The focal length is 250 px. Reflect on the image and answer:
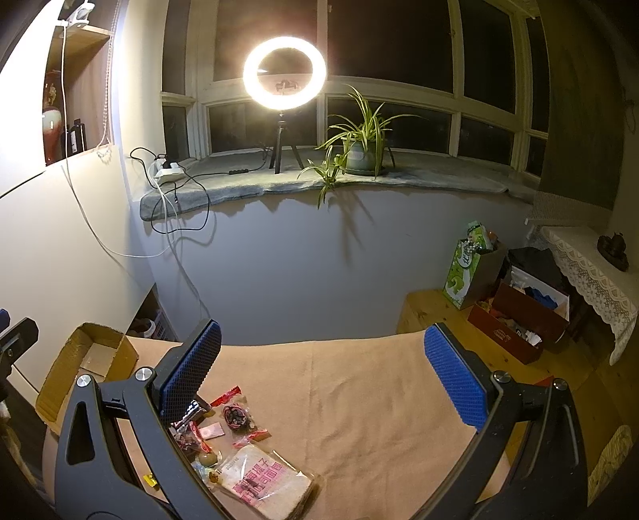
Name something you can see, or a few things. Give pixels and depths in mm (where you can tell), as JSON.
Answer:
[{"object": "tan cloth", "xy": [360, 385], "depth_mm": 339}, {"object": "green carton", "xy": [465, 271], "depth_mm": 752}, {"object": "potted plant", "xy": [362, 152], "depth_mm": 638}, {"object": "ring light", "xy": [285, 71]}]

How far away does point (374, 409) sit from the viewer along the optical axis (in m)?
0.299

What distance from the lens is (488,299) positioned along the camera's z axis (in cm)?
73.7

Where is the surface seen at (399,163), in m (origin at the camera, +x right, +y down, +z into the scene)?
(0.318, -0.361, 0.921)

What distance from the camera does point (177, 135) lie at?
1033mm

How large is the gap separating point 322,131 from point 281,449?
54.32 inches

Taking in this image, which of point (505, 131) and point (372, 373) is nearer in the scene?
point (372, 373)

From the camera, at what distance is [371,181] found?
2.189 feet

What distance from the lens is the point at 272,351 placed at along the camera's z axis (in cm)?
40.1

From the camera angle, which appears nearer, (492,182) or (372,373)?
(372,373)

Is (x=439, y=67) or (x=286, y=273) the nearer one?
(x=286, y=273)

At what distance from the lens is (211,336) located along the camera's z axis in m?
0.096

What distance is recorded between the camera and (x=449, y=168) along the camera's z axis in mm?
934

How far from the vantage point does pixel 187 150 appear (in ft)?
3.806

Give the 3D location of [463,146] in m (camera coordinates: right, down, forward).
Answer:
(0.960, -0.714, 1.354)

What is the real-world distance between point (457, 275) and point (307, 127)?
1.075 m

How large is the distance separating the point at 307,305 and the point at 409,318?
384 mm

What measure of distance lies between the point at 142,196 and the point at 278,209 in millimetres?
472
